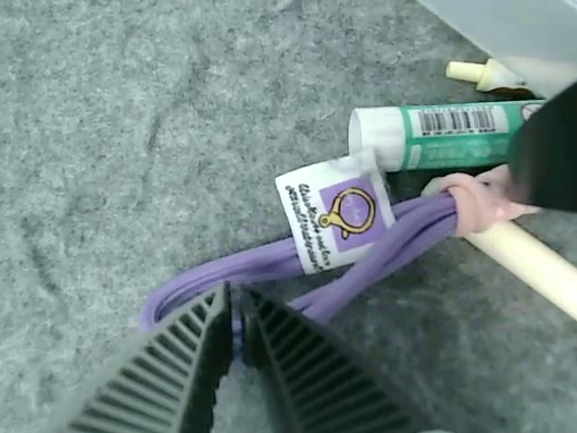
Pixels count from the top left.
pixel (396, 125) to the white tag at (336, 211) dist: 1.2 inches
range to the white tag at (336, 211): 5.7 inches
pixel (81, 188) / pixel (246, 391) distance: 3.3 inches
